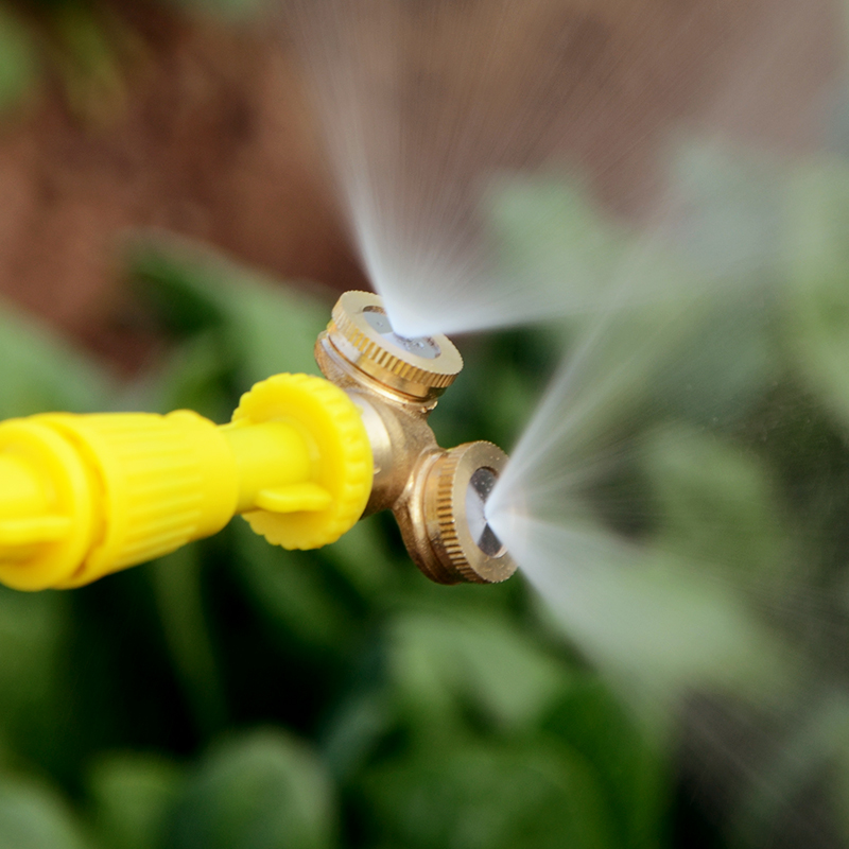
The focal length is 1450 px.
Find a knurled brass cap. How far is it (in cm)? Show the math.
Position in the image: (466, 514)
Endpoints: (461, 445), (472, 583)
Span in the image = √((472 − 461)² + (583 − 445)²) = 138 px
True span ≈ 1.9 cm
Distance = focal length × true span ÷ span in the image = 1450 × 1.9 ÷ 138 = 20.0 cm
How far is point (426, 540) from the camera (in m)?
0.20
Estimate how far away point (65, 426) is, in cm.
16.7
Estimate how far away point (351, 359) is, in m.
0.20
